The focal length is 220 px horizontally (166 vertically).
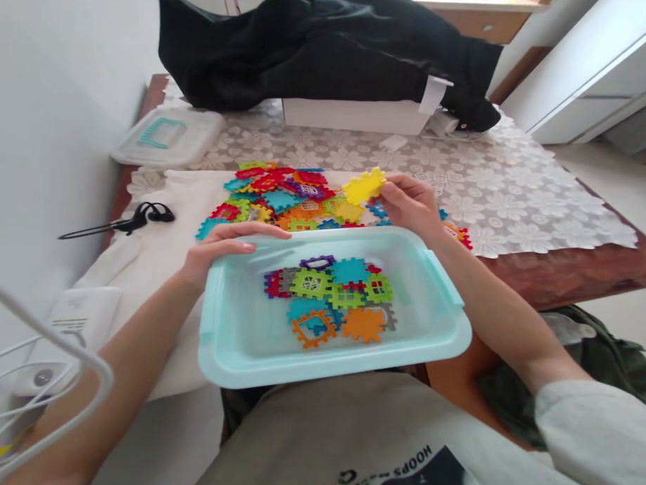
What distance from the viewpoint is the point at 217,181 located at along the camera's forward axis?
1.345 feet

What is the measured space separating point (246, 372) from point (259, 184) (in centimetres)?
34.0

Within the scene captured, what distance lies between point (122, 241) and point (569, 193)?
2.997 ft

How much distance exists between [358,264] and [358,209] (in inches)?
6.00

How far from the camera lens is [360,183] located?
246mm

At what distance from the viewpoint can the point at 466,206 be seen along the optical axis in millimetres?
460

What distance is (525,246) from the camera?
0.424 m

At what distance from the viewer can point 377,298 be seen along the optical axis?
31.4cm

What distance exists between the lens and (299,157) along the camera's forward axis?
49.1 cm

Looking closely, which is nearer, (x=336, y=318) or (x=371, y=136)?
(x=336, y=318)

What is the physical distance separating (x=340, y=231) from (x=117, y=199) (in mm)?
462

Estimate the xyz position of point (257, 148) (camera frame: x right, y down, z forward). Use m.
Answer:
(-0.147, -0.280, 0.488)

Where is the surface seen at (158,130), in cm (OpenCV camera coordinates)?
(-36.6, -33.0, 47.8)

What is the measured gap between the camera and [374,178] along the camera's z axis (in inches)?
9.67

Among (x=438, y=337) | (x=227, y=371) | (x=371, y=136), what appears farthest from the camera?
(x=371, y=136)

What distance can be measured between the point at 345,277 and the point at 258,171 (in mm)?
297

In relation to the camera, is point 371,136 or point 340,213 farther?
point 371,136

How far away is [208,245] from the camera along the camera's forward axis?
22.6 cm

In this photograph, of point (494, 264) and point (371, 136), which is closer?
point (494, 264)

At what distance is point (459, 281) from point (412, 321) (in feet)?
0.314

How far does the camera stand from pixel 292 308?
31.1 cm

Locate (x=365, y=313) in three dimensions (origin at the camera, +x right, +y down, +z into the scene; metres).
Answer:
(0.058, 0.129, 0.309)

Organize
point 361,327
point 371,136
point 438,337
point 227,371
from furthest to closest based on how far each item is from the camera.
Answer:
point 371,136
point 361,327
point 438,337
point 227,371
